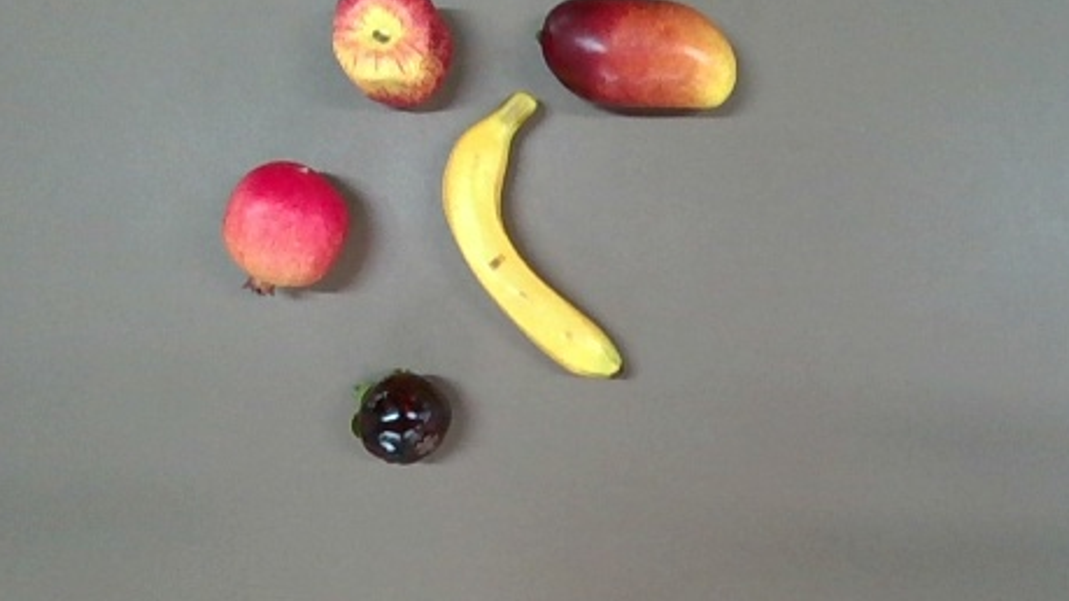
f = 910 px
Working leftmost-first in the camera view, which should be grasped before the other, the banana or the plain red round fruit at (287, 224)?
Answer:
The plain red round fruit.
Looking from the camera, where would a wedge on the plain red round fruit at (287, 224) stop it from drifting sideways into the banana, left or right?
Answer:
Right.
